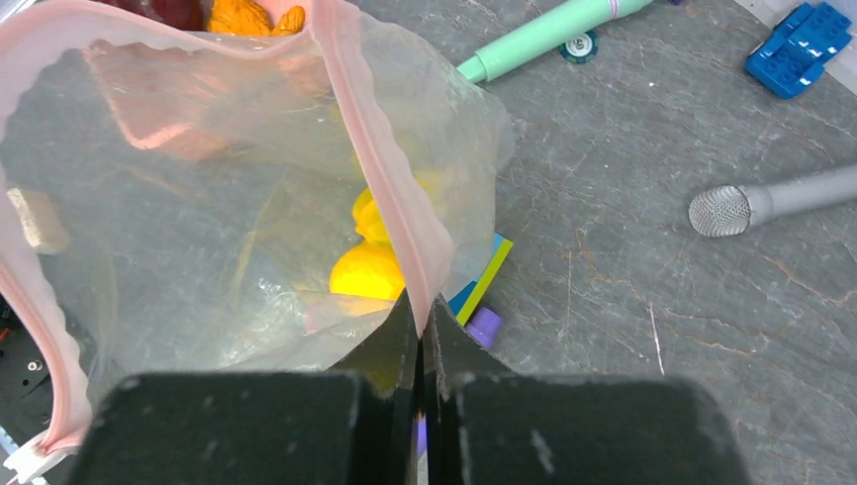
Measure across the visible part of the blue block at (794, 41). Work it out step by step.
Physical size ≈ 5.7 cm
Opposite edges: (777, 26), (824, 68)
Size in the image = √((824 - 777)² + (68 - 26)²) = 63 px
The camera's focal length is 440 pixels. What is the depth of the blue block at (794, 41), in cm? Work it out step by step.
Distance from the camera = focal length · physical size / size in the image = 440 · 5.7 / 63 = 39.8 cm
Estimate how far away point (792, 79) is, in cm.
40.5
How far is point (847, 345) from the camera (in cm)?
39.9
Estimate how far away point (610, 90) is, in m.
0.436
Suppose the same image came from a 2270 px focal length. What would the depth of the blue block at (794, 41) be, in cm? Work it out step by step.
Distance from the camera = focal length · physical size / size in the image = 2270 · 5.7 / 63 = 205.4 cm
